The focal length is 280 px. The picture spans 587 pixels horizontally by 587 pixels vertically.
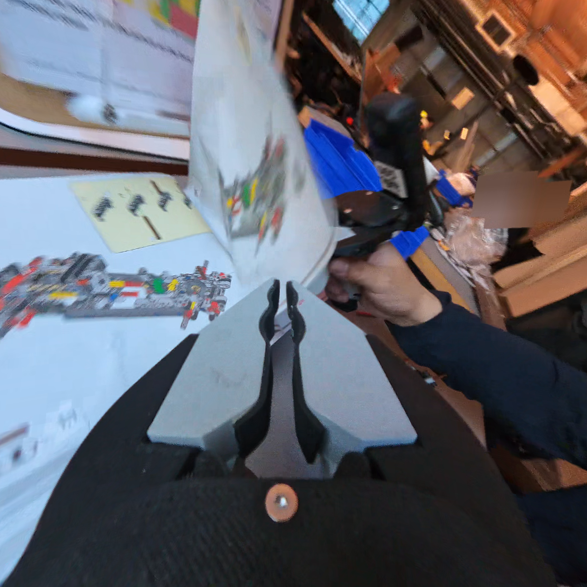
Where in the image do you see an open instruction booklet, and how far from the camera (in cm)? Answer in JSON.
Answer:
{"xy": [60, 372], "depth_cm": 15.0}

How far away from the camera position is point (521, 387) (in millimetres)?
332

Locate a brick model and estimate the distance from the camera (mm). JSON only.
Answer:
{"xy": [107, 292], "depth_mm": 186}

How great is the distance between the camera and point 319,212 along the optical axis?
21.1 centimetres

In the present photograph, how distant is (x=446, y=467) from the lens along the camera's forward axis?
0.190 ft

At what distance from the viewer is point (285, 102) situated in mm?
183

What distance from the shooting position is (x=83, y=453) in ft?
0.189

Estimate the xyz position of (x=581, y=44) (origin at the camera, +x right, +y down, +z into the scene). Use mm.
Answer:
(4539, -3911, 4808)

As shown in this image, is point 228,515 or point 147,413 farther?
point 147,413

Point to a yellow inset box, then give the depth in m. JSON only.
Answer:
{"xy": [139, 210], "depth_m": 0.230}

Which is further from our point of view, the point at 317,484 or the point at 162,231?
the point at 162,231

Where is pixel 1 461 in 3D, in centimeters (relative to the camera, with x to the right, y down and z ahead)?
(-13.5, 7.8, 11.9)

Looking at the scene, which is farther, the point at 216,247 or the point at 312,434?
the point at 216,247

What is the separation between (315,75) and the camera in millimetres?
3208

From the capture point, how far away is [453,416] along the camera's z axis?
69mm

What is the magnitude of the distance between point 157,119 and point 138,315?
159 mm

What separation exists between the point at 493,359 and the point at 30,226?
0.450 metres

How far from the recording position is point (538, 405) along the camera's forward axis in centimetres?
33.2

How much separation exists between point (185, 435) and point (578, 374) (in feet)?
1.555

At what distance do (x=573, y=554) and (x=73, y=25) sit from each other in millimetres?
692
